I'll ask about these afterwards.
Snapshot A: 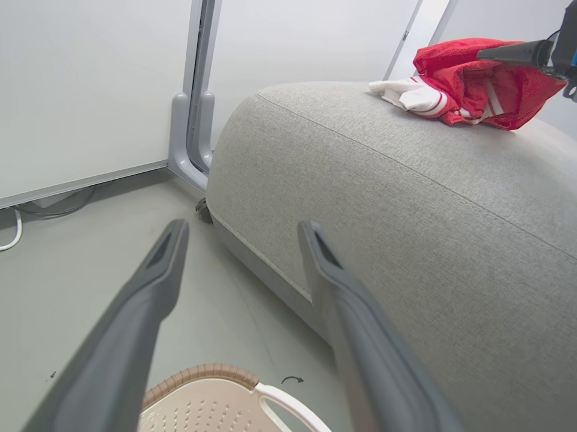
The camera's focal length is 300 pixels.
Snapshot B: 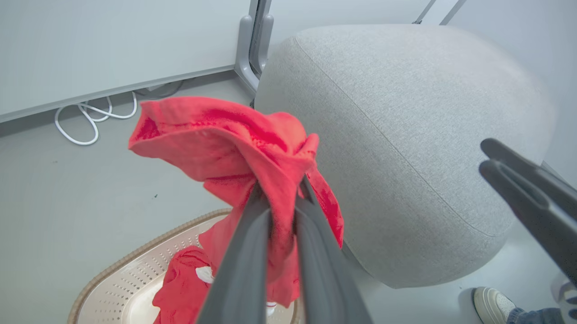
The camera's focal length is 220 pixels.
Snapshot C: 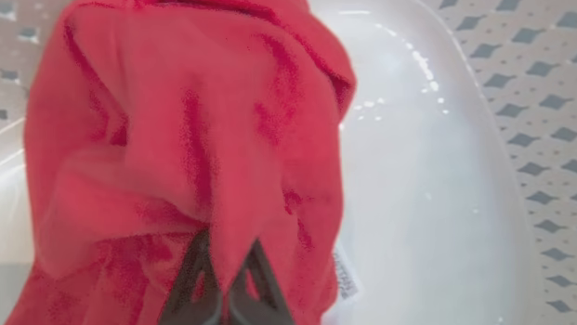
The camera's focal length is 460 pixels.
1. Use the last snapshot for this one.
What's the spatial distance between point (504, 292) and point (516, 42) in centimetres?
Roughly 10.3 cm.
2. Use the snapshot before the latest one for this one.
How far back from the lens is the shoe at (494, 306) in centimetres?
Roughly 54.5 cm.
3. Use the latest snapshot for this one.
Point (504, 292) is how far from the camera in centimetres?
Roughly 19.8 cm.
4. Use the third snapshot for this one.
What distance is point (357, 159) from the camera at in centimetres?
Roughly 18.8 cm.
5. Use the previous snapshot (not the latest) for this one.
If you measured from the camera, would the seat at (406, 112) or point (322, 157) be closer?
The seat at (406, 112).
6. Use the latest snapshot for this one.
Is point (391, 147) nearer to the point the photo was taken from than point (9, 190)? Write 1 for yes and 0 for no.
0
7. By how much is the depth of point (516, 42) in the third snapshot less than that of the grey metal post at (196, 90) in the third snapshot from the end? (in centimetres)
48.6 cm.
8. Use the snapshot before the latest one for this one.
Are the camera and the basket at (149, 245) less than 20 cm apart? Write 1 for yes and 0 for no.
0
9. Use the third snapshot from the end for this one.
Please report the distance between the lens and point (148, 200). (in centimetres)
Roughly 66.6 cm.
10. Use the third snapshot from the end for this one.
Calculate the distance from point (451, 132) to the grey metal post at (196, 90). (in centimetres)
Roughly 52.4 cm.
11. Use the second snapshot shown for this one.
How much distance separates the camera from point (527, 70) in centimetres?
Roughly 77.5 cm.
